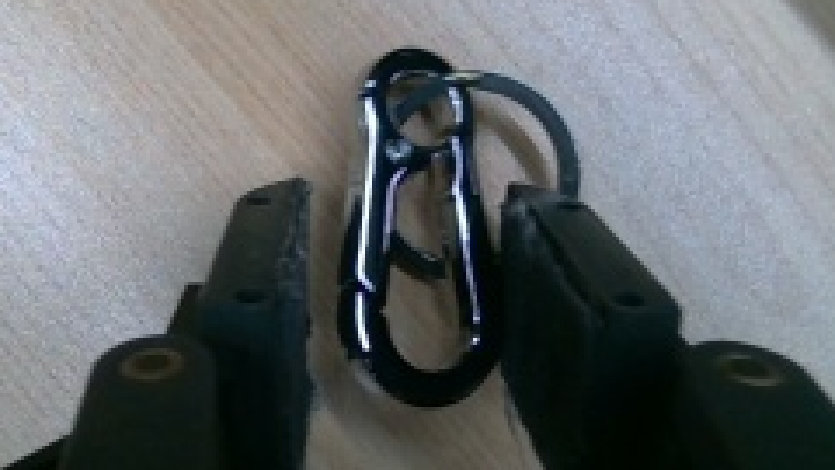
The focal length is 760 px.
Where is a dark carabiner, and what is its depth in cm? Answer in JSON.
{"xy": [429, 388], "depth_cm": 9.2}
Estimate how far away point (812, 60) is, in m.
0.113
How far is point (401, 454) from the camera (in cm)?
11.1
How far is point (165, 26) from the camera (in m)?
0.112
